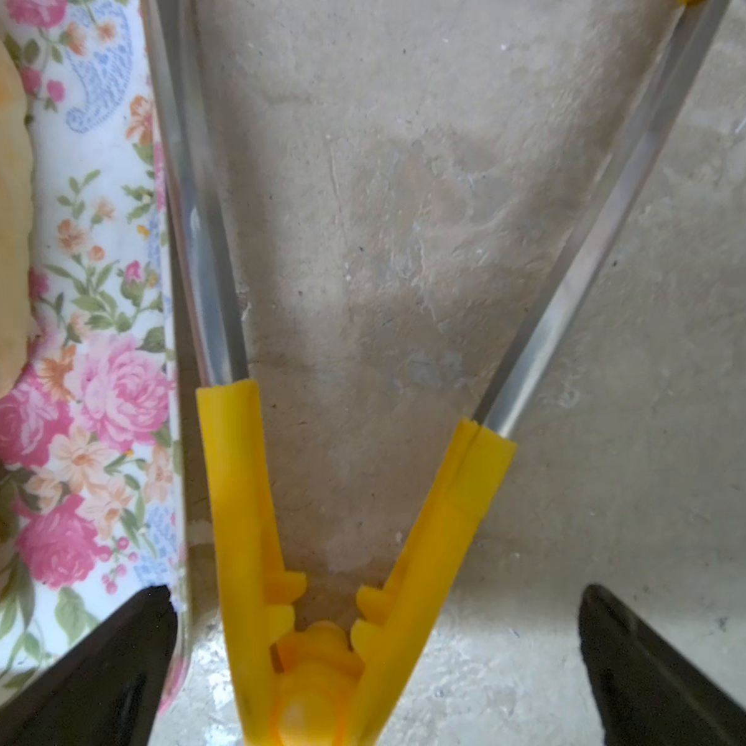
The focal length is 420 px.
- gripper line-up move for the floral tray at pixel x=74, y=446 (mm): left 94, up 9
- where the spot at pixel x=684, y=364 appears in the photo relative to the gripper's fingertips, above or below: above
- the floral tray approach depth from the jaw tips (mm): 45
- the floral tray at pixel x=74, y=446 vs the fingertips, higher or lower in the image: higher
